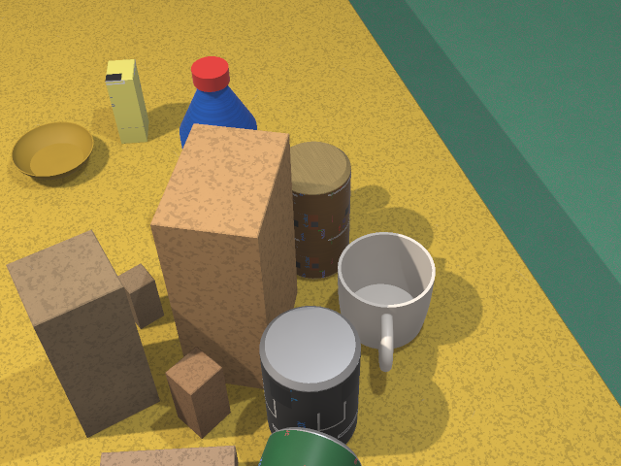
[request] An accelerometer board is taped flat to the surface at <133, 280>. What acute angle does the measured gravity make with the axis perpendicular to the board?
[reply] About 0 degrees
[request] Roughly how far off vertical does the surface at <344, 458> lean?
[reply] About 46 degrees
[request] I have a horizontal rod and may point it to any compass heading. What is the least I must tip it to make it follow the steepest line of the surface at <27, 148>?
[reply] About 49 degrees
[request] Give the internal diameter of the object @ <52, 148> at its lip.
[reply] About 8.5 centimeters
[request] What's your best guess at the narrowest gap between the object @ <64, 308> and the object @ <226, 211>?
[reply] About 3.0 centimeters
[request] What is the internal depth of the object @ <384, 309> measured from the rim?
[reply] About 6.6 centimeters
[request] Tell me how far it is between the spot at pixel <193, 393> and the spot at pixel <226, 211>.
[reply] About 14.8 centimeters
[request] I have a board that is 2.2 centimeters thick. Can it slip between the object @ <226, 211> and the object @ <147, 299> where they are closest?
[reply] Yes
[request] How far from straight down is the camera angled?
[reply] About 42 degrees
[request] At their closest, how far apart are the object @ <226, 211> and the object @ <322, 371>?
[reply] About 0.5 centimeters
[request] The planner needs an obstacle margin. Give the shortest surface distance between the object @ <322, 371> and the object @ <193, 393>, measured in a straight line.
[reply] About 3.1 centimeters
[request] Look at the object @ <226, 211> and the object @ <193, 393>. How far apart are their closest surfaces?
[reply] About 1.0 centimeters
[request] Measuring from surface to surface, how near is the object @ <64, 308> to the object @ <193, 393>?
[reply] About 2.3 centimeters
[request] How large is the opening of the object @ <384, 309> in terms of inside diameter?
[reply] About 7.7 centimeters
